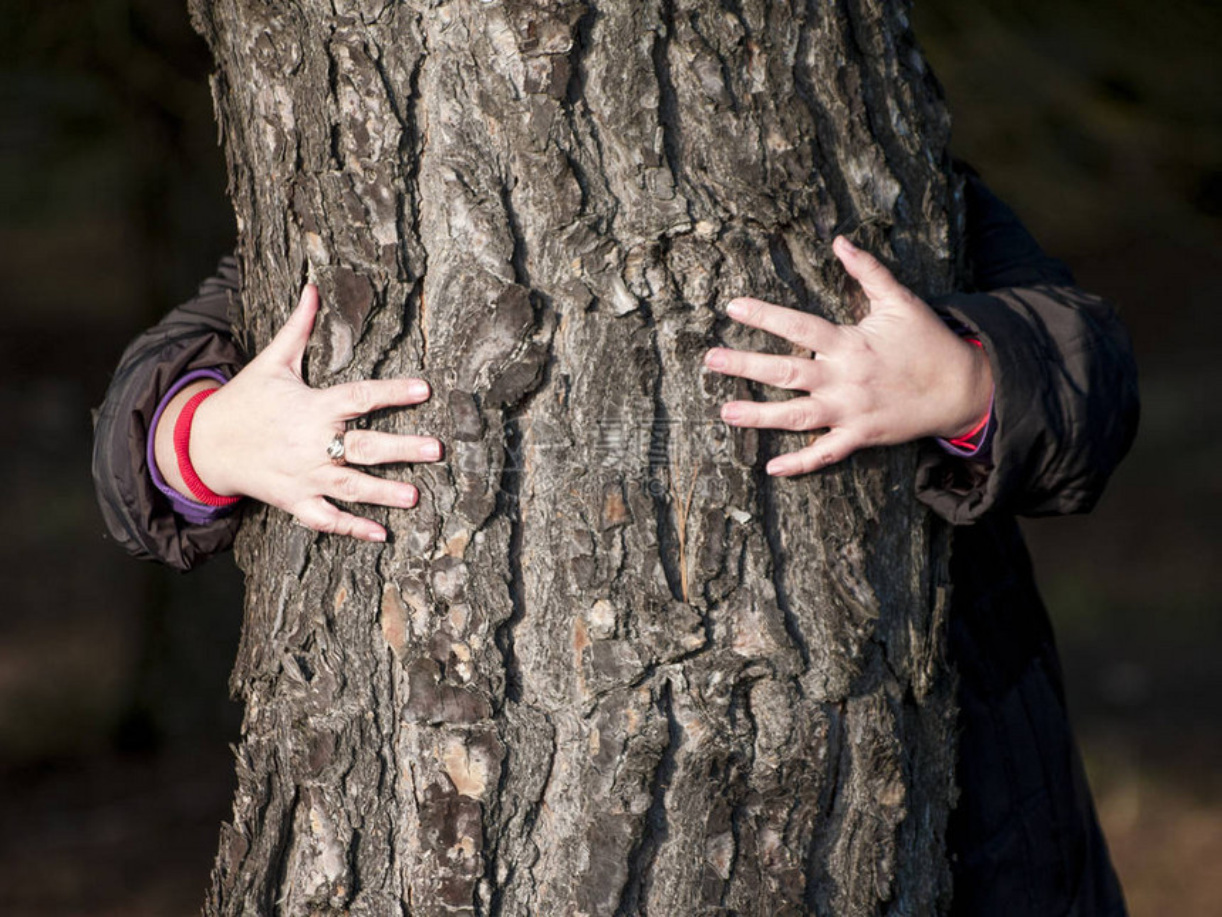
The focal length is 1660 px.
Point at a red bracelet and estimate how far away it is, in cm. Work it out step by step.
Pixel: (185, 455)
Opposite edges: (184, 405), (206, 505)
Size in pixels = sqrt((206 - 184)**2 + (505 - 405)**2) = 102 px
Actual size ~ 6.8 cm
Depth = focal length * actual size / size in pixels = 1660 * 6.8 / 102 = 110.7 cm
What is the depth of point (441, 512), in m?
1.013
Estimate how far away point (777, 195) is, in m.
1.008
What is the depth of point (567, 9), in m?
0.973
